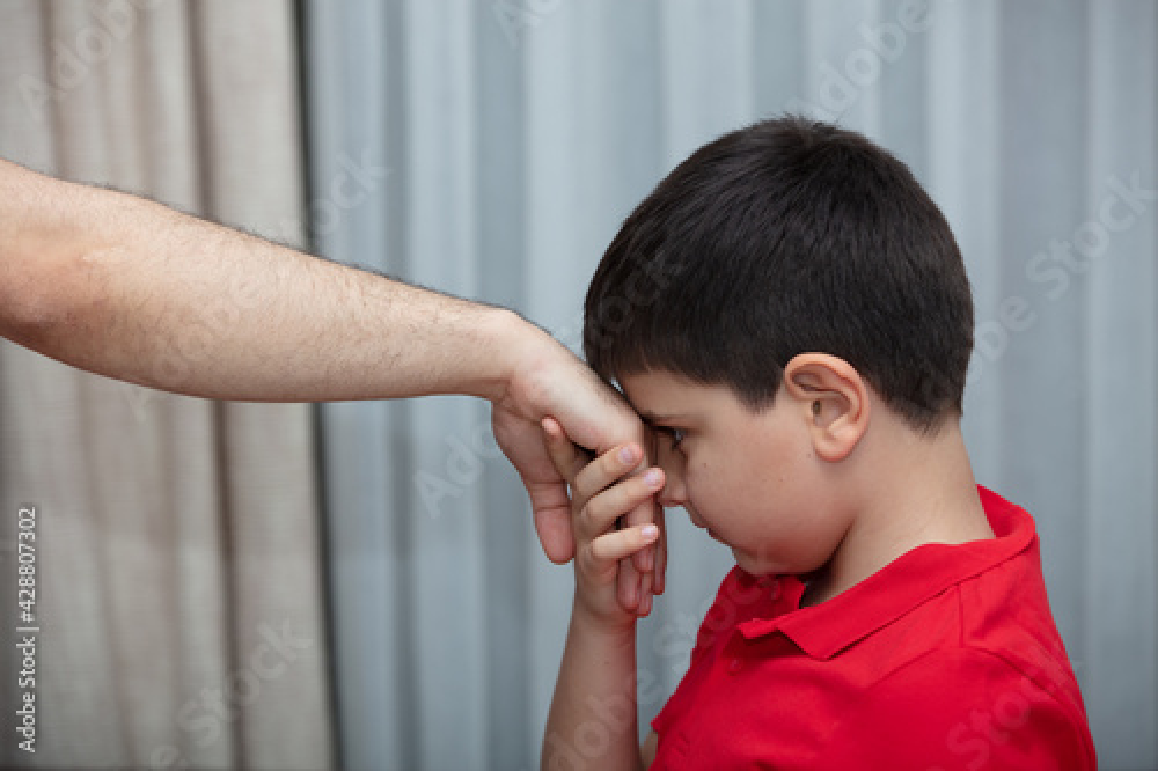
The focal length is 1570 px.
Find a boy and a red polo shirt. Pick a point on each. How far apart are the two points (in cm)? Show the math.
Boy: pixel (807, 485), depth ≈ 80.2 cm
Red polo shirt: pixel (888, 670), depth ≈ 74.3 cm
Gap across the image ≈ 8.9 cm
Depth gap = 80.2 − 74.3 = 5.9 cm
Total distance = √(gap across the image² + depth gap²) = √(8.9² + 5.9²) = 10.7 cm
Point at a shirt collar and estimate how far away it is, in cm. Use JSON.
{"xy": [897, 584], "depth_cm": 77.5}
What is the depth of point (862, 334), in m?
0.780
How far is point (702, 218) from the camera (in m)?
0.798
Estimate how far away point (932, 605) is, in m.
0.759
